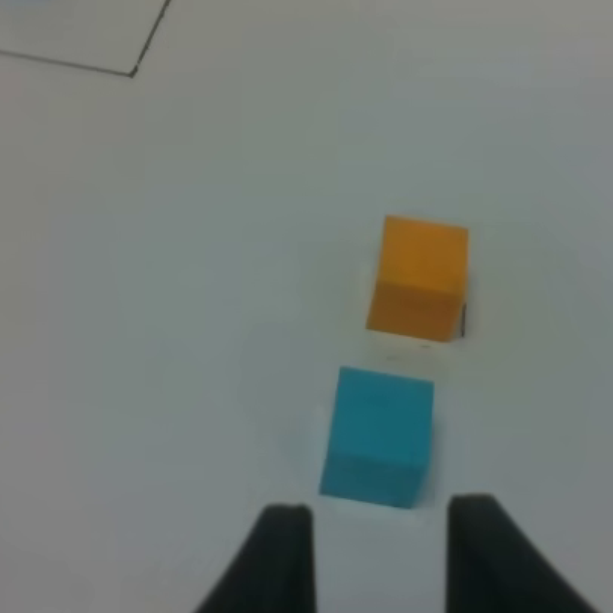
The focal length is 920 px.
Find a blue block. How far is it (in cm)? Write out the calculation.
Position in the image: (376, 435)
Edges: (370, 502), (392, 377)
Span in the image = √((392 - 370)² + (502 - 377)²) = 127 px
True span ≈ 5.2 cm
Depth = focal length · true span / span in the image = 920 · 5.2 / 127 = 37.7 cm
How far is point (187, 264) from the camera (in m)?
0.44
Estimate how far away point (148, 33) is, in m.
0.54
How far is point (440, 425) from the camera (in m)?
0.41
